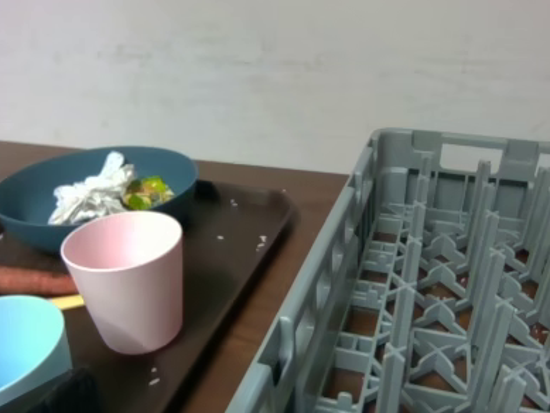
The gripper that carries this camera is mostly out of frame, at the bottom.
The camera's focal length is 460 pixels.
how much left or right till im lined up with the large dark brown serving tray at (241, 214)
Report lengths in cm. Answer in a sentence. To line the gripper up with the large dark brown serving tray at (241, 214), it needs to move 9.1 centimeters left.
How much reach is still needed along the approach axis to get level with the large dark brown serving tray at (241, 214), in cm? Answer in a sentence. In the pointing direction, the distance still to close between the jaws and the large dark brown serving tray at (241, 214) is 40.8 centimeters.
